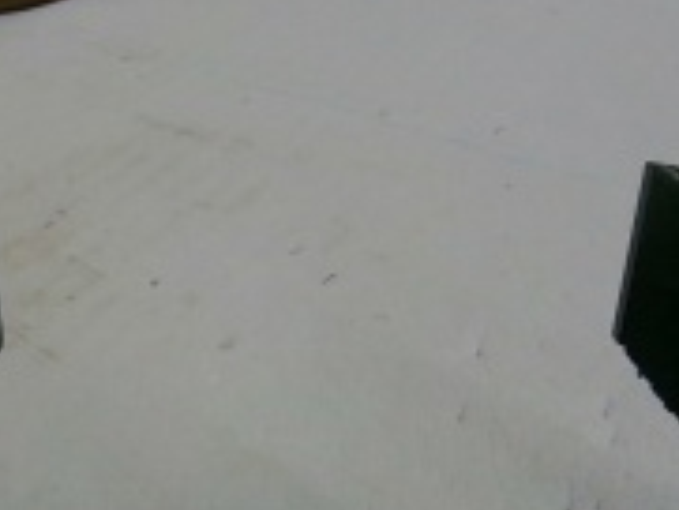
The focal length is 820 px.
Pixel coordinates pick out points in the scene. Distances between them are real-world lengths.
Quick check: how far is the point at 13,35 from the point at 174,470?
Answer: 264mm
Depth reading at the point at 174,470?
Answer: 158mm
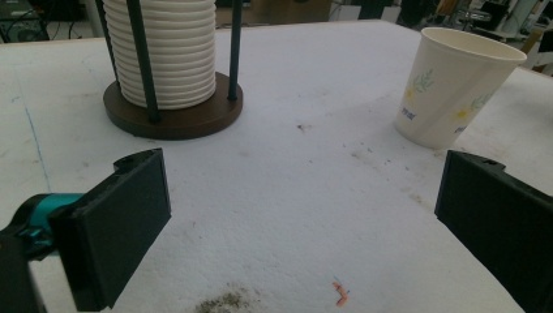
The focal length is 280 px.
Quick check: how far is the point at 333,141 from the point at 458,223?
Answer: 143mm
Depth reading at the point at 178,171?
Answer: 175mm
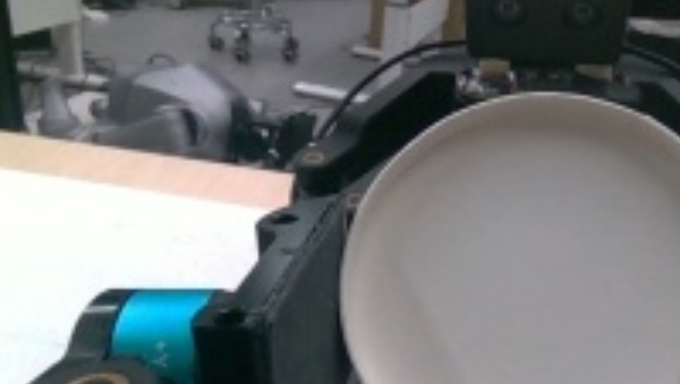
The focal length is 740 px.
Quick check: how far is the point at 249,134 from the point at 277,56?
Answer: 1415mm
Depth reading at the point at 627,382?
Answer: 76mm
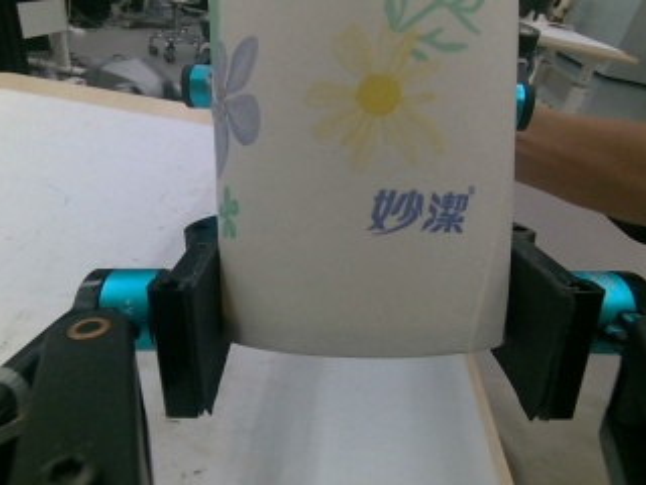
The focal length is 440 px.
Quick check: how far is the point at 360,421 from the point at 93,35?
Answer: 3716mm
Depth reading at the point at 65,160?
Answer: 395mm
